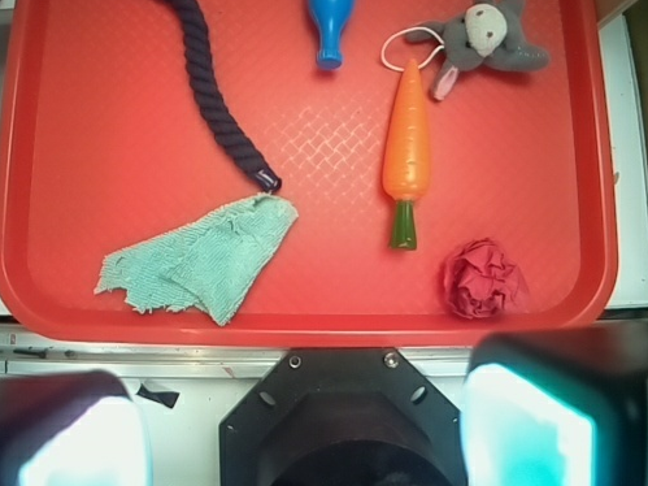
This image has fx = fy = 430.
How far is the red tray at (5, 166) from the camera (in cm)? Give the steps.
Actual size: about 40.6 cm
Edges: (0, 126), (608, 126)
Size in the image = 608 - 0 = 608 px
Depth = focal length * actual size / size in the image = 430 * 40.6 / 608 = 28.7 cm
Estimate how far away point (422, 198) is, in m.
0.284
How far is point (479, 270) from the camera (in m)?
0.266
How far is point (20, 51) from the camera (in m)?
0.271
